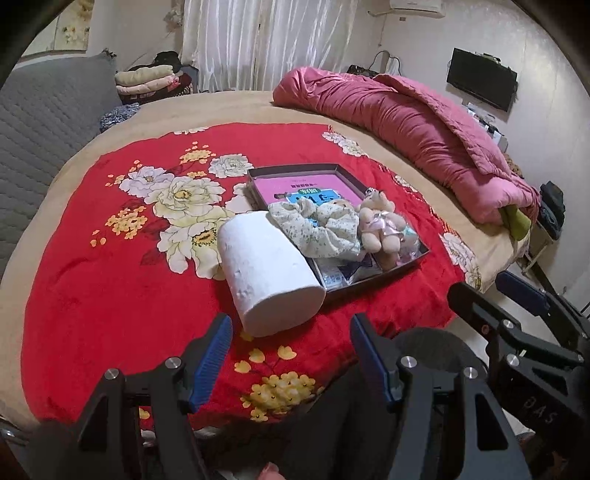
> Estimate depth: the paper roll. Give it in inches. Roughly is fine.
8
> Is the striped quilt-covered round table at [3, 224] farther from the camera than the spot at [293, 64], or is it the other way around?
No striped quilt-covered round table in view
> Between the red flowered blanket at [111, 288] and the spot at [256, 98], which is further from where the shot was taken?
spot at [256, 98]
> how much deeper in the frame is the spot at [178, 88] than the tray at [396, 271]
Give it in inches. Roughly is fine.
39
